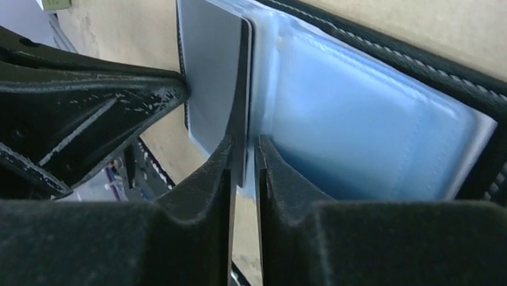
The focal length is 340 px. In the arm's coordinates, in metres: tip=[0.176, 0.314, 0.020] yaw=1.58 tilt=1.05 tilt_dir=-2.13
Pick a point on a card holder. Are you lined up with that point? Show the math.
Card holder: at (379, 126)
Going straight down, the gripper lands at: (247, 140)
Offset right in the image ≈ 0.059 m
Offset up in the image ≈ 0.030 m
Image right, in the arm's axes = (cos(yaw), sin(yaw)) = (cos(1.58), sin(1.58)) = (-0.009, 1.000)
Image up, in the arm's axes = (-sin(yaw), cos(yaw)) = (-1.000, -0.009)
Move = offset right × image right + offset up × image up = 0.059 × (-0.009, 1.000) + 0.030 × (-1.000, -0.009) = (-0.031, 0.059) m
Goal = tip + move = (0.176, 0.314) + (-0.031, 0.059) = (0.145, 0.373) m
Distance to move = √((-0.031)² + 0.059²) = 0.067 m
Lined up (within 0.02 m)? 0.067 ≥ 0.02, so no
